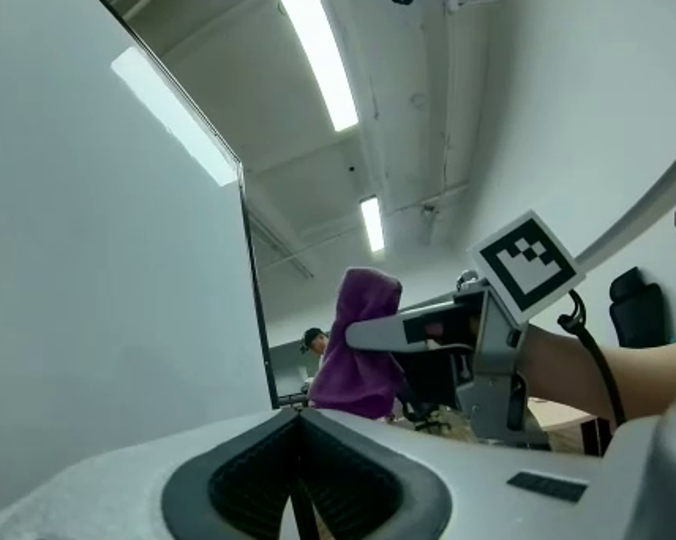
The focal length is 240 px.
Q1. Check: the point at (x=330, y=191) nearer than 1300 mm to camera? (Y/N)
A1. N

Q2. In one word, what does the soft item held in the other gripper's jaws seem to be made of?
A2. Fabric

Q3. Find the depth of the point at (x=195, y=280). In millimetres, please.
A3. 243

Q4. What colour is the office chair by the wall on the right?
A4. Black

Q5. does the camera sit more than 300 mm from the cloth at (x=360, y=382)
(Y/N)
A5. N

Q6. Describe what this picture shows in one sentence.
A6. A gripper with a black-and-white square marker on it holds up a purple cloth beside a large, glossy white panel in a room with ceiling lights, while a person in a dark cap is visible in the background.

